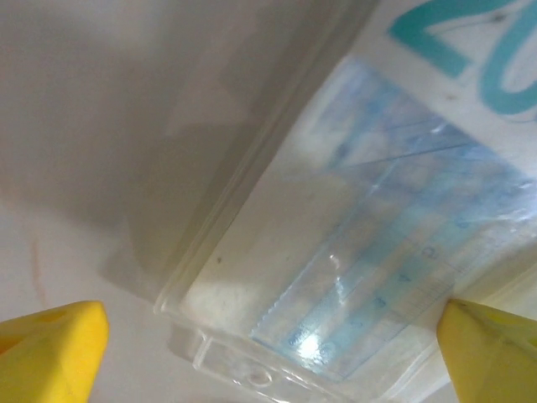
Determine the lateral and vertical displacement of the end effector required to align it with the blue ruler @ (394, 252) in the tool frame.
(a) 3.2 cm right, then 2.2 cm up
(b) 3.2 cm right, then 2.2 cm down
(c) 3.2 cm left, then 2.2 cm up
(d) 3.2 cm left, then 2.2 cm down
(a)
